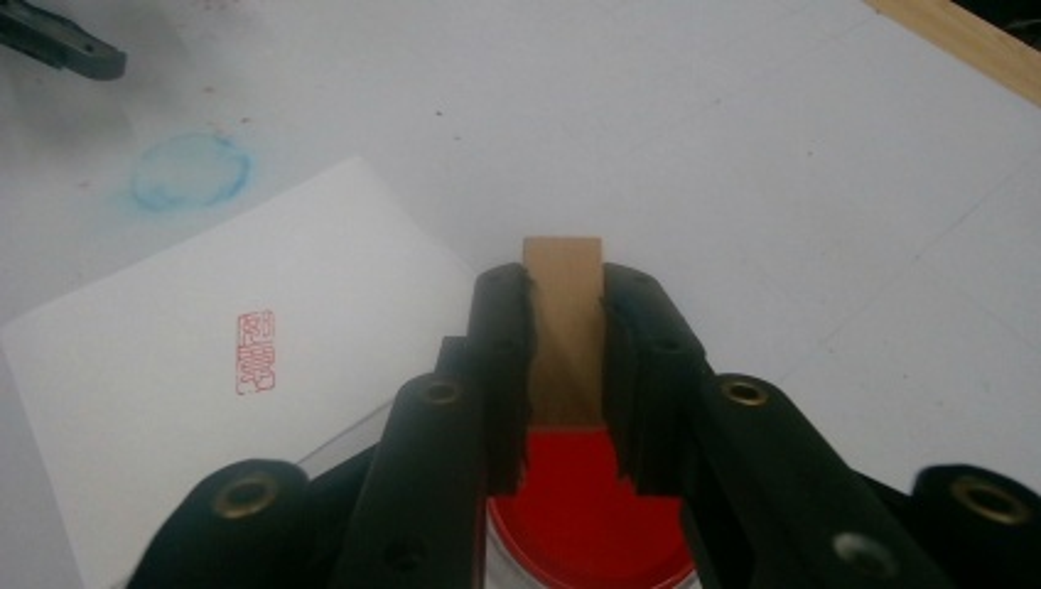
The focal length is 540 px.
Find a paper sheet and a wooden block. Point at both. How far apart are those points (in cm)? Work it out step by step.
Paper sheet: pixel (212, 361), depth: about 18.9 cm
Wooden block: pixel (561, 258), depth: about 10.4 cm
Gap in the image plane: about 12.1 cm
Depth gap = 18.9 - 10.4 = 8.5 cm
Distance = sqrt(gap in the image plane^2 + depth gap^2) = sqrt(12.1^2 + 8.5^2) = 14.8 cm
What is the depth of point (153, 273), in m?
0.20
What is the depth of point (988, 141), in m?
0.28
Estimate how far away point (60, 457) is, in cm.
17.0
